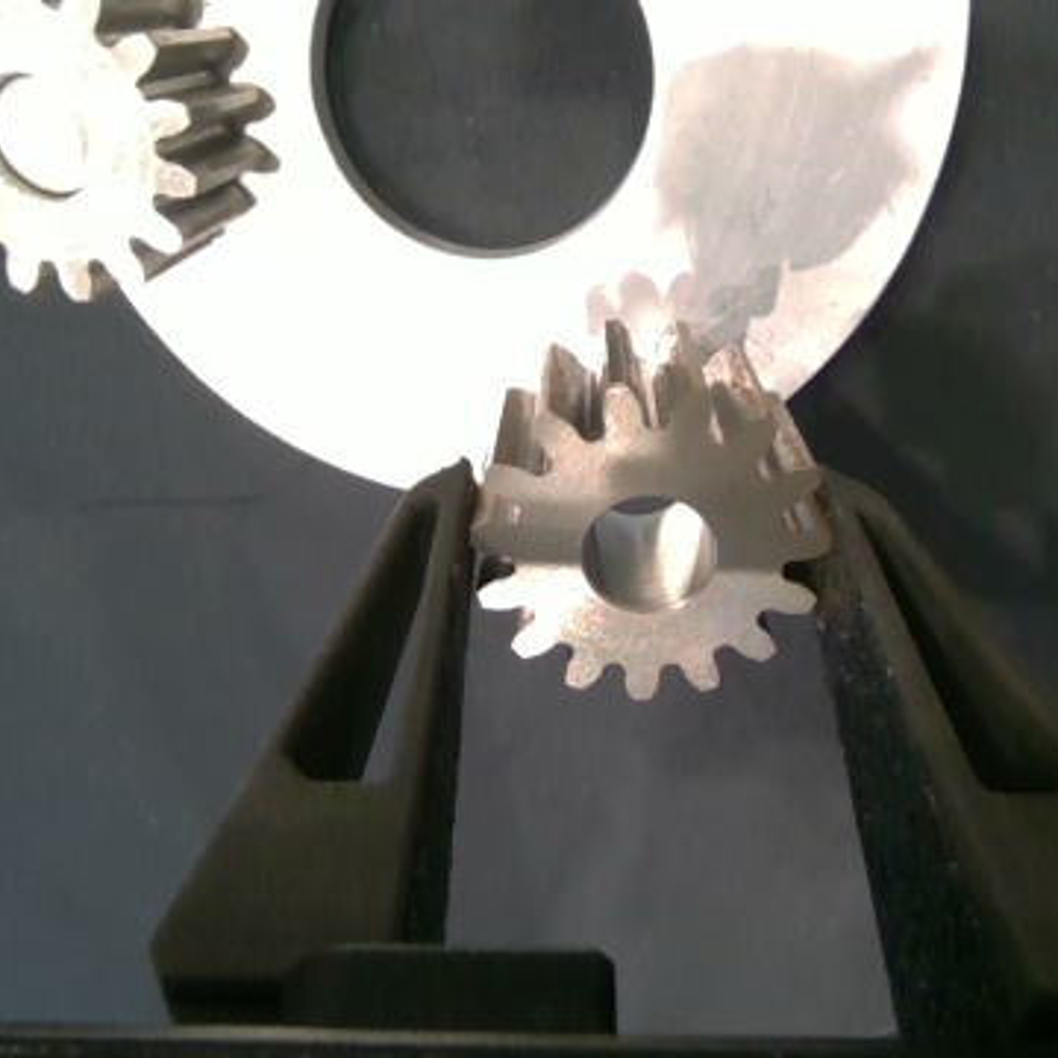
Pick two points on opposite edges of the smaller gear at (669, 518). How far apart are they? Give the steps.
Physical size ~ 3.7 cm
Opposite edges: (490, 466), (803, 557)
Apparent size = sqrt((803 - 490)**2 + (557 - 466)**2) = 326 px
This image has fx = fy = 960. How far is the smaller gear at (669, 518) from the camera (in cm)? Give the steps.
Depth = focal length * physical size / apparent size = 960 * 3.7 / 326 = 10.9 cm
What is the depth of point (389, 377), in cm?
16.4
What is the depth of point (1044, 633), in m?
0.19
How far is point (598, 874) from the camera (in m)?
0.23
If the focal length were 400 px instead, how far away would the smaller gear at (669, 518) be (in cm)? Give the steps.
Depth = focal length * physical size / apparent size = 400 * 3.7 / 326 = 4.5 cm
